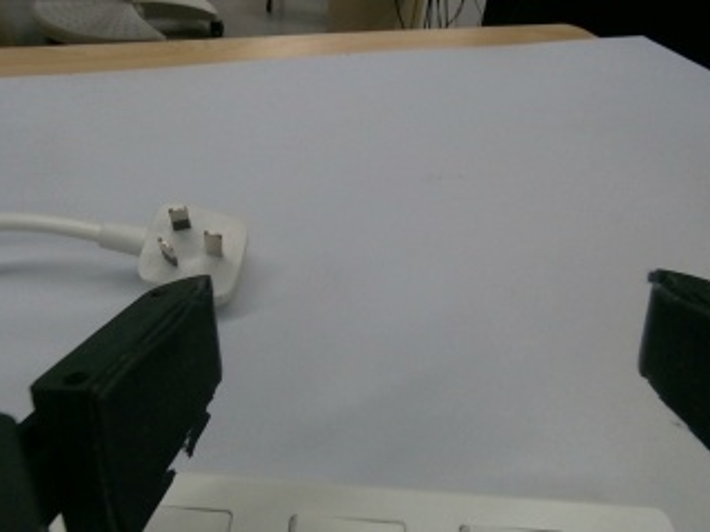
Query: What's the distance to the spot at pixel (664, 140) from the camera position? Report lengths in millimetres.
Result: Its depth is about 364 millimetres.
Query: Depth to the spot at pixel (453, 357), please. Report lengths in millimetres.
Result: About 194 millimetres from the camera.
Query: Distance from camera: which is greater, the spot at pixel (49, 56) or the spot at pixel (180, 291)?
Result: The farther one is the spot at pixel (49, 56).
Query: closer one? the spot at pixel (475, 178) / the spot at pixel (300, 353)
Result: Going with the spot at pixel (300, 353).
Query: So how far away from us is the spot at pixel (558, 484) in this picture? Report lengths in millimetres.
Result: Depth: 161 millimetres.
